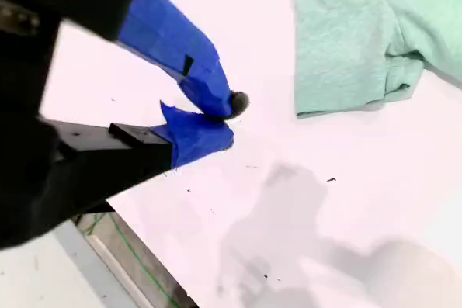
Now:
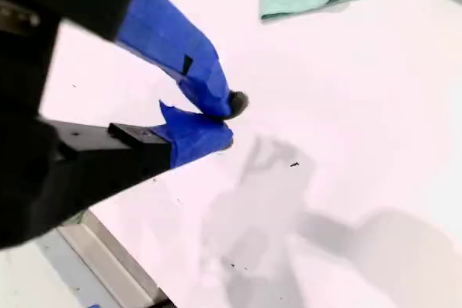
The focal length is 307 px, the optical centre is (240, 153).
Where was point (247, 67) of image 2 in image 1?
[281, 86]
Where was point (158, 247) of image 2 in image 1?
[186, 258]
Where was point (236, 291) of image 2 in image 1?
[264, 304]
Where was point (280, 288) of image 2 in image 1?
[310, 303]
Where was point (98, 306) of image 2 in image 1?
out of view
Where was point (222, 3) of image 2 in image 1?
[257, 24]
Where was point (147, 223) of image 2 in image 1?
[175, 234]
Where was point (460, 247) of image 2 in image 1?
out of view
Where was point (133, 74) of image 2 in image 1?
[165, 88]
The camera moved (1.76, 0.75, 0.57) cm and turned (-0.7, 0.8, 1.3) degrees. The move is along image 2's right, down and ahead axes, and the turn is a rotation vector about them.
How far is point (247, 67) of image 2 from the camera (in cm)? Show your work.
Match in image 1: (281, 86)
Lens distortion: small
Without the rotation = (281, 86) rotated by (0.7, -0.8, -1.3) degrees = (275, 81)
Parallax in x = 275 - 247 = 28 px
Pixels from centre = 275 - 240 = 35 px
Depth = (focal length × move right - pixels from centre × move ahead) / parallax = (307 × 1.76 - 35 × 0.57) / 28 = (540.32 - 19.95) / 28 = 520.37 / 28 = 18.6 cm
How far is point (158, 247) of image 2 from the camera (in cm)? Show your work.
Match in image 1: (186, 258)
Lens distortion: small
Without the rotation = (186, 258) rotated by (0.7, -0.8, -1.3) degrees = (184, 255)
Parallax in x = 184 - 158 = 26 px
Pixels from centre = 184 - 240 = -56 px
Depth = (focal length × move right - pixels from centre × move ahead) / parallax = (307 × 1.76 - (-56) × 0.57) / 26 = (540.32 - (-31.92)) / 26 = 572.24 / 26 = 22.0 cm
